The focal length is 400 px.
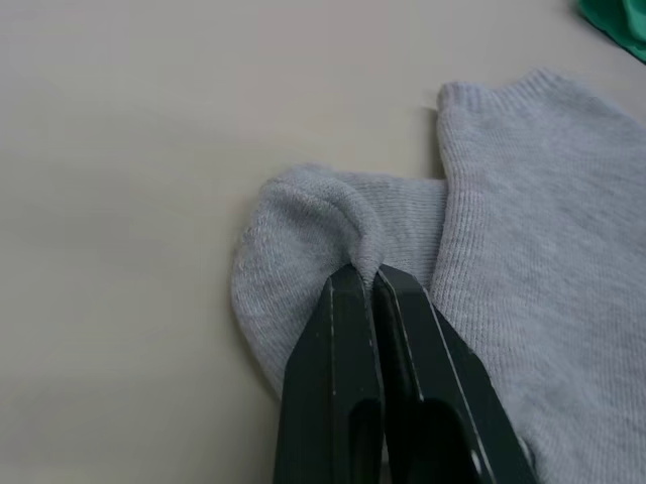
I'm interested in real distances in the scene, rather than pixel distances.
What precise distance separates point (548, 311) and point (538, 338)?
0.012 meters

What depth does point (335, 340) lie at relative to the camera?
0.064m

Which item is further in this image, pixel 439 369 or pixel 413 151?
pixel 413 151

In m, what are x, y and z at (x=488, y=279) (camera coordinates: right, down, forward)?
(0.041, 0.009, 0.098)

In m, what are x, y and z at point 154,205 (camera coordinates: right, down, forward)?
(-0.042, -0.009, 0.100)

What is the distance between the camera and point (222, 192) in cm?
10.6

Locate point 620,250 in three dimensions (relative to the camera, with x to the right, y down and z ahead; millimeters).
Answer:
(94, 3, 124)

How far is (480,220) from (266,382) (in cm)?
6.9

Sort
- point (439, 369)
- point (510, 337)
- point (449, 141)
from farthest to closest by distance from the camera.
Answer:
point (449, 141) → point (510, 337) → point (439, 369)

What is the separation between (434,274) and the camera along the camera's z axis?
10.0 centimetres

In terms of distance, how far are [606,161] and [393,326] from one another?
12.8 centimetres

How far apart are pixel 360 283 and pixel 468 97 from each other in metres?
0.096

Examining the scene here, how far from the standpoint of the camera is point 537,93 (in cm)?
15.5

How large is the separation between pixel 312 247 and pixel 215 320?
28 millimetres

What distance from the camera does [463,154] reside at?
0.123 meters

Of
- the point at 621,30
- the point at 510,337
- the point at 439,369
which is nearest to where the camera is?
the point at 439,369

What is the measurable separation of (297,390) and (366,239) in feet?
0.141

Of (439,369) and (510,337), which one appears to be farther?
(510,337)

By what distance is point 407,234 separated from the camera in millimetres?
105

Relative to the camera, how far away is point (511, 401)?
0.083 m

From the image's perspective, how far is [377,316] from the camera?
3.07 inches

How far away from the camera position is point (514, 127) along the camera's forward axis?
142mm

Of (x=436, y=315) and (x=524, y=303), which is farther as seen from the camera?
(x=524, y=303)
